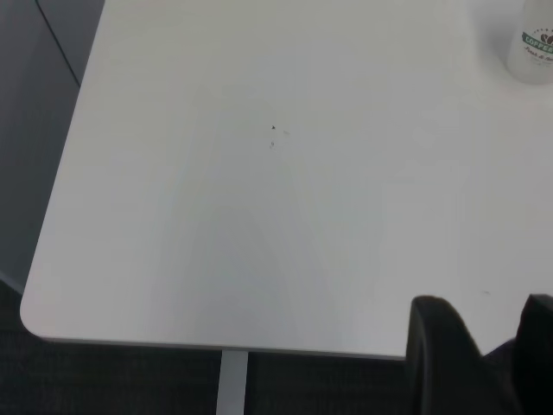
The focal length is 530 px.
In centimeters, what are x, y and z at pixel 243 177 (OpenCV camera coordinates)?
(-4.0, -3.7, 53.8)

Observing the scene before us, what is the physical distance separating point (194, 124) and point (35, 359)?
88.3 centimetres

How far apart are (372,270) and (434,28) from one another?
1.039ft

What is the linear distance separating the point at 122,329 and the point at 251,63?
323 mm

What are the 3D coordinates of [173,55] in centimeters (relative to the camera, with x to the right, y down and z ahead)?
(-12.5, -18.2, 61.1)

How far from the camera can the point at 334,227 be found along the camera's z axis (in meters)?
0.512

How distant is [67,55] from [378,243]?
2.742 ft

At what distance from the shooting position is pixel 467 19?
635mm

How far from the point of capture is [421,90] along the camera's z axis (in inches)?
23.13

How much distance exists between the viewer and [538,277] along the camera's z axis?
1.609 feet

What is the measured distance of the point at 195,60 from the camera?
607mm

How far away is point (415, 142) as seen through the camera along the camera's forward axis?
55.7 cm

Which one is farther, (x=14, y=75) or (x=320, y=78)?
(x=14, y=75)

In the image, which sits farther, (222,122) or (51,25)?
(51,25)

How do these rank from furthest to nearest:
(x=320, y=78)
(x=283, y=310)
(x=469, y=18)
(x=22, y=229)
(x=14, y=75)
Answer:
1. (x=22, y=229)
2. (x=14, y=75)
3. (x=469, y=18)
4. (x=320, y=78)
5. (x=283, y=310)

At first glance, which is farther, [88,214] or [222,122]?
[222,122]

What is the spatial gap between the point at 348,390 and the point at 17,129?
2.752ft

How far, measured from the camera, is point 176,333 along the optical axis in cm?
46.7

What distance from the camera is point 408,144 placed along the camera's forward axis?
55.6 centimetres

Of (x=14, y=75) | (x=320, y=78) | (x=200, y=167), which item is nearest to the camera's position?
(x=200, y=167)

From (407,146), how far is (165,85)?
10.75 inches

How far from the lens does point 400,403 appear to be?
115.5cm

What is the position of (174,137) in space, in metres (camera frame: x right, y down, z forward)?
(-0.113, -0.080, 0.560)
